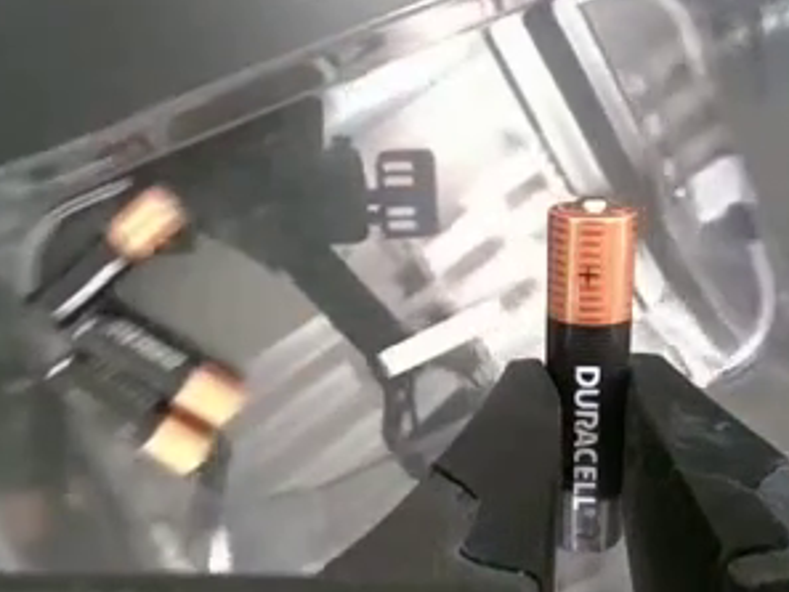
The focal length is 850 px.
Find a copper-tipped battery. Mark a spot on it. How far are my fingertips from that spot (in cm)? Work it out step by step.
Where the fingertips would meet: pixel (570, 400), depth ≈ 10.9 cm
Copper-tipped battery: pixel (150, 219), depth ≈ 25.5 cm
Ahead = object depth - fingertip depth = 25.5 - 10.9 = 14.6 cm
Right of the fingertips ≈ -11.2 cm
Down from the fingertips ≈ -2.9 cm
Total distance = √(ahead² + right² + down²) = √(14.6² + (-11.2)² + (-2.9)²) = 18.6 cm
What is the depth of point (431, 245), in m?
0.280
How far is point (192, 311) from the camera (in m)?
0.267
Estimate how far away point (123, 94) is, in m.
0.250
